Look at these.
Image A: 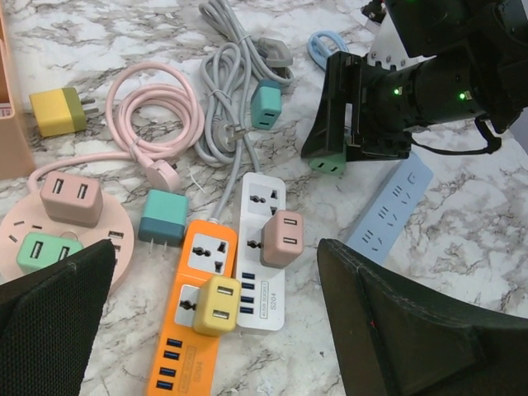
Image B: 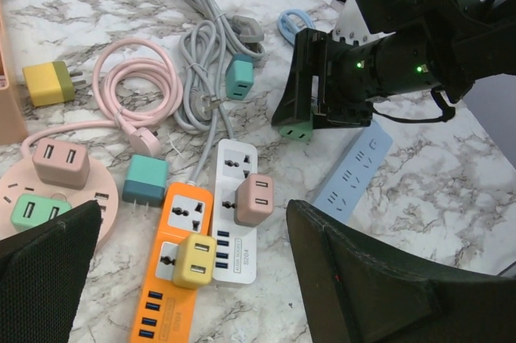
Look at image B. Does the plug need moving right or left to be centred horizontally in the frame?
right

